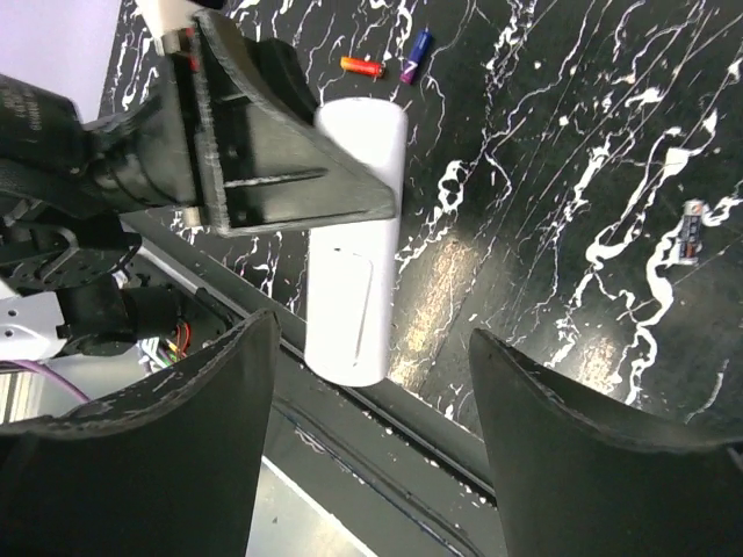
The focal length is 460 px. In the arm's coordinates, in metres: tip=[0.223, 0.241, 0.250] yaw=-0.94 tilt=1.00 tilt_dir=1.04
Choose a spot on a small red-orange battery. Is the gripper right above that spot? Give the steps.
Small red-orange battery: pixel (352, 64)
Spot straight below the gripper: (537, 308)
Offset right in the image ≈ -0.153 m
Offset up in the image ≈ 0.221 m
Image right, in the arm's axes = (cos(yaw), sin(yaw)) = (cos(-0.94), sin(-0.94)) = (0.590, -0.808)
Image up, in the arm's axes = (-sin(yaw), cos(yaw)) = (0.808, 0.590)
Move = offset right × image right + offset up × image up = -0.153 × (0.590, -0.808) + 0.221 × (0.808, 0.590) = (0.088, 0.254) m
New position = tip + move = (0.223, 0.241) + (0.088, 0.254) = (0.311, 0.495) m
Length of the move = √(0.088² + 0.254²) = 0.269 m
Lined up (within 0.02 m)? 0.269 ≥ 0.02, so no
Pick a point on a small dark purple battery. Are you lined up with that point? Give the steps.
Small dark purple battery: pixel (424, 37)
Spot straight below the gripper: (537, 308)
Offset right in the image ≈ -0.083 m
Offset up in the image ≈ 0.228 m
Image right, in the arm's axes = (cos(yaw), sin(yaw)) = (cos(-0.94), sin(-0.94)) = (0.590, -0.808)
Image up, in the arm's axes = (-sin(yaw), cos(yaw)) = (0.808, 0.590)
Move = offset right × image right + offset up × image up = -0.083 × (0.590, -0.808) + 0.228 × (0.808, 0.590) = (0.135, 0.202) m
New position = tip + move = (0.223, 0.241) + (0.135, 0.202) = (0.358, 0.443) m
Length of the move = √(0.135² + 0.202²) = 0.243 m
Lined up (within 0.02 m)? 0.243 ≥ 0.02, so no
